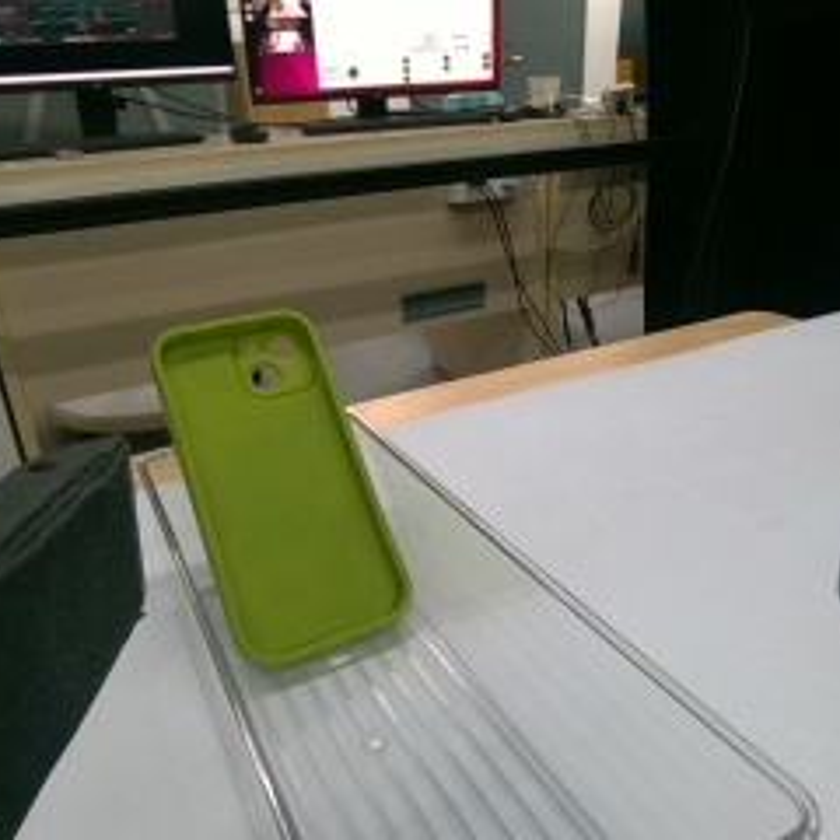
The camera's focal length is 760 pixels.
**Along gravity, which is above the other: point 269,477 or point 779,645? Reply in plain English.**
The one that's higher is point 269,477.

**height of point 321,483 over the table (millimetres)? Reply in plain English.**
Point 321,483 is 56 millimetres above the table.

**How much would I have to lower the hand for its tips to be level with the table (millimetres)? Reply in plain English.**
The tool tip's height over the table is 162 millimetres.

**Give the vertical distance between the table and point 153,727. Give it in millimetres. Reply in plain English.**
Measured up from the table, point 153,727 is at 0 millimetres.

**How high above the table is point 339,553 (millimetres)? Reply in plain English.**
Point 339,553 is 34 millimetres above the table.

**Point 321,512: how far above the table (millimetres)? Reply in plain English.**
Measured up from the table, point 321,512 is at 47 millimetres.

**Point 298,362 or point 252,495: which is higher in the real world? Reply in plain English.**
Of point 298,362 and point 252,495, point 298,362 is higher.

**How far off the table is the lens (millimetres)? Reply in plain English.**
The lens's height over the table is 214 millimetres.

